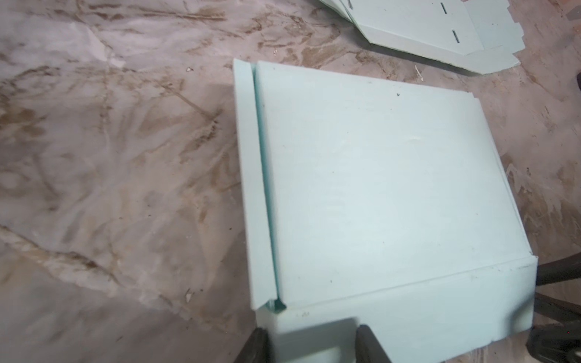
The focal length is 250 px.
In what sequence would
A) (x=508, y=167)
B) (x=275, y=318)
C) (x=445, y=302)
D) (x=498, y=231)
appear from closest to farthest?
(x=275, y=318)
(x=445, y=302)
(x=498, y=231)
(x=508, y=167)

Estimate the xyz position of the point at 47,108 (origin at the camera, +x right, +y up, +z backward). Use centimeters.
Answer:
(-11.7, 3.2, -13.4)

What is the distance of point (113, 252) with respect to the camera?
0.380 ft

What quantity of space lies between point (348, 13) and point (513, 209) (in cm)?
19.4

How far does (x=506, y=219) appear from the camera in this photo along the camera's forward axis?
132 mm

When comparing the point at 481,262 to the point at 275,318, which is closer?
the point at 275,318

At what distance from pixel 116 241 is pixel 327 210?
0.315ft

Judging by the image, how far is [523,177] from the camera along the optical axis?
227mm

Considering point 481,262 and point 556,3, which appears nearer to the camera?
point 481,262

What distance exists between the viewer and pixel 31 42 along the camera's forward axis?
0.146 m

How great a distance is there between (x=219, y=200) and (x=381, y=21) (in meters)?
0.237

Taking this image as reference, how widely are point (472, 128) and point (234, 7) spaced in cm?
18.8

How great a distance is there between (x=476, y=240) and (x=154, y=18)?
229 millimetres

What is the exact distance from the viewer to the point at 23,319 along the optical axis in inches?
3.91

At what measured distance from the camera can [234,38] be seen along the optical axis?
0.188 metres

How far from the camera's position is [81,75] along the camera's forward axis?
14.6 centimetres

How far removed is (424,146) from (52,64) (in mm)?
200

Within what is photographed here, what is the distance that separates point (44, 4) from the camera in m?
0.157

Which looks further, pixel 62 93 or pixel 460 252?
pixel 62 93

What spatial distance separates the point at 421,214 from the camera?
0.117 metres

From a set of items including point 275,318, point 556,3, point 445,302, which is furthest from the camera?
point 556,3

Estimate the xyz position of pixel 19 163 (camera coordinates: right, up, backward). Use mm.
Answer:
(-119, 7, -121)

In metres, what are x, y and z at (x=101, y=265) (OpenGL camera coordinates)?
(-0.081, -0.035, -0.113)
